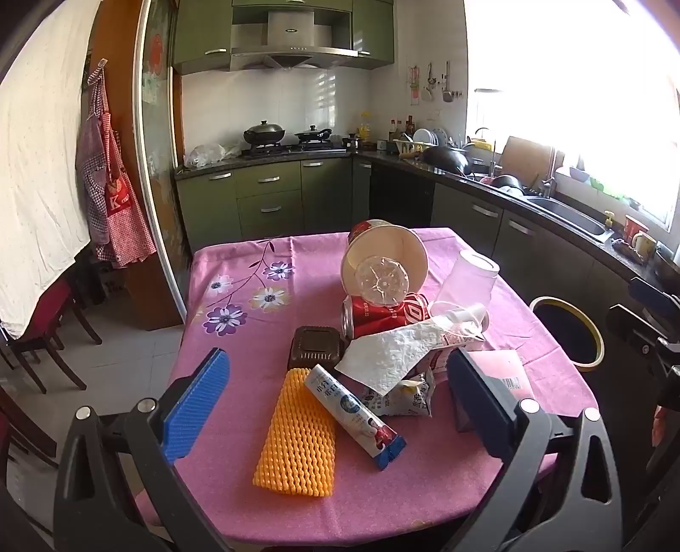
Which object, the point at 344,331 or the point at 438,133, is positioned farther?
the point at 438,133

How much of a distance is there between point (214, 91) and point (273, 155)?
2.900 ft

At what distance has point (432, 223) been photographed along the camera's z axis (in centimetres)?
123.5

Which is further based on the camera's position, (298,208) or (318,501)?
(298,208)

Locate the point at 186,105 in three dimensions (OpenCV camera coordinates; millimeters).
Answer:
(-1240, -1415, 1531)

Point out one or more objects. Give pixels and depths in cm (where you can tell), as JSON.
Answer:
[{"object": "foam net sleeve", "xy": [297, 437]}, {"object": "tipped paper bowl", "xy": [385, 251]}, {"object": "tube", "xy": [355, 418], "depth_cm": 22.3}, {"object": "can", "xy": [378, 314], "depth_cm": 31.5}, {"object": "small lidded box", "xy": [315, 346], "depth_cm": 31.0}, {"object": "bench", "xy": [238, 297], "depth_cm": 43.6}]

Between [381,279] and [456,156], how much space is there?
1209 millimetres

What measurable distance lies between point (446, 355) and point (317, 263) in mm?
327

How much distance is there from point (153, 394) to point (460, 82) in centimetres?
259.3

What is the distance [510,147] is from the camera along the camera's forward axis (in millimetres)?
1138

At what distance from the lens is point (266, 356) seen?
329mm

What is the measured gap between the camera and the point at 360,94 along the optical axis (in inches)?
79.83

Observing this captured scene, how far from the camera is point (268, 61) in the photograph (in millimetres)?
1464

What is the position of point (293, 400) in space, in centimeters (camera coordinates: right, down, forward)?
(-4.5, 12.5, 24.4)

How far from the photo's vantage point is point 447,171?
115.4 cm

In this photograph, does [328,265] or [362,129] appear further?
[362,129]

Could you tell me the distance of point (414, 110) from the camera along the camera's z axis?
1.74 meters

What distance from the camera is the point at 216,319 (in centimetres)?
38.7
